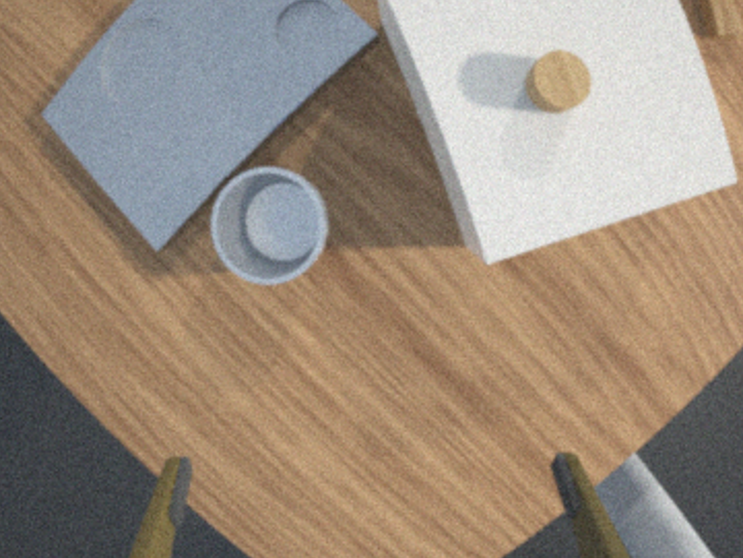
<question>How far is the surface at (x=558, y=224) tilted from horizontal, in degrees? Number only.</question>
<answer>0</answer>
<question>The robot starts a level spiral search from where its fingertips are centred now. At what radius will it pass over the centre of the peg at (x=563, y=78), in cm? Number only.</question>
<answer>12.9</answer>
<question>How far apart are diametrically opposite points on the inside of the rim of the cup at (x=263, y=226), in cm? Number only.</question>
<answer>5.1</answer>
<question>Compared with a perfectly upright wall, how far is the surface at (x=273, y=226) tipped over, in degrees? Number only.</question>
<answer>90</answer>
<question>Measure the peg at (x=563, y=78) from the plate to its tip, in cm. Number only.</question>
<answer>1.6</answer>
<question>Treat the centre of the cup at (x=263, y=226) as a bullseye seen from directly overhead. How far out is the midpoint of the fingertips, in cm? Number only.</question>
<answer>7.7</answer>
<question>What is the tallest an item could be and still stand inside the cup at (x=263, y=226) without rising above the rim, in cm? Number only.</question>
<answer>3.5</answer>
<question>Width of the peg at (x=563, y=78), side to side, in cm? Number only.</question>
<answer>2.3</answer>
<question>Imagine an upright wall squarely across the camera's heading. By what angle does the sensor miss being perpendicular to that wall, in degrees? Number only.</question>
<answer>10</answer>
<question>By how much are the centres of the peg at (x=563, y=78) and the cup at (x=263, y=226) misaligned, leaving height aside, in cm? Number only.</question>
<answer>13.9</answer>
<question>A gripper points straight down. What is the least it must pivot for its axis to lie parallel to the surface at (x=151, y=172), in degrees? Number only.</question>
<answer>90</answer>
